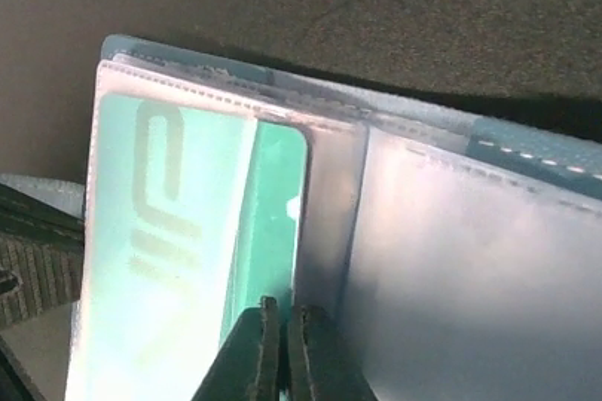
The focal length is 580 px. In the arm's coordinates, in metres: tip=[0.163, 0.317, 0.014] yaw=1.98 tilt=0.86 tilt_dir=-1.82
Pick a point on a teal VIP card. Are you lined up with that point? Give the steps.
Teal VIP card: at (195, 192)
Spot straight below the gripper: (284, 337)
Error right in the picture ~ -0.017 m
Error up in the picture ~ 0.023 m
Picture right, in the arm's axes = (cos(yaw), sin(yaw)) = (cos(1.98), sin(1.98)) = (-0.398, 0.917)
Picture up, in the arm's axes = (-sin(yaw), cos(yaw)) = (-0.917, -0.398)
Move = error right * picture right + error up * picture up = -0.017 * (-0.398, 0.917) + 0.023 * (-0.917, -0.398) = (-0.014, -0.025) m
New position = tip + move = (0.163, 0.317) + (-0.014, -0.025) = (0.149, 0.292) m
Length of the move = sqrt((-0.014)**2 + (-0.025)**2) = 0.029 m
Lined up (within 0.02 m)? 0.029 >= 0.02, so no
